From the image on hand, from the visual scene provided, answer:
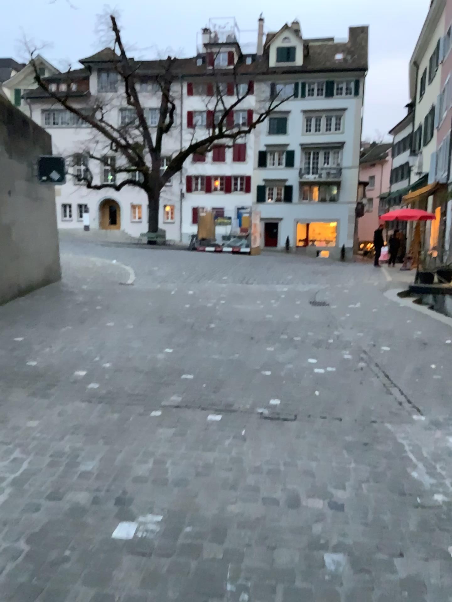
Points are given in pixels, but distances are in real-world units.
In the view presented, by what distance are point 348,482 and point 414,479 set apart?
1.27 ft

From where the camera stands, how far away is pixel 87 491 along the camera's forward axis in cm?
245

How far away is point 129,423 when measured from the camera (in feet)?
11.0

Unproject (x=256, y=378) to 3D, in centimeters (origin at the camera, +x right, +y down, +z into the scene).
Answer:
(29, 76, 455)

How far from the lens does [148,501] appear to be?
2402 millimetres

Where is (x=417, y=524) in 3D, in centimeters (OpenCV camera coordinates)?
(89, 107, 235)

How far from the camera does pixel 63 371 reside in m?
4.44

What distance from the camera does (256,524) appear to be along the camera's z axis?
7.43 ft

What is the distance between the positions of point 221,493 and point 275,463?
1.58ft

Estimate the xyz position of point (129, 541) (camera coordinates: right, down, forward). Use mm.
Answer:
(-397, 1025, 2092)

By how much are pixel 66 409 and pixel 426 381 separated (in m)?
3.21

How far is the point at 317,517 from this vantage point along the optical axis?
236 cm

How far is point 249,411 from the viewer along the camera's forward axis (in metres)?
3.71

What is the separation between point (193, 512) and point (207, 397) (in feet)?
5.48

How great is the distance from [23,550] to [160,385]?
2244 mm

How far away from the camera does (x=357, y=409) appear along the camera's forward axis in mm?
3881

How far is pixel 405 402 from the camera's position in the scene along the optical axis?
4.10 m
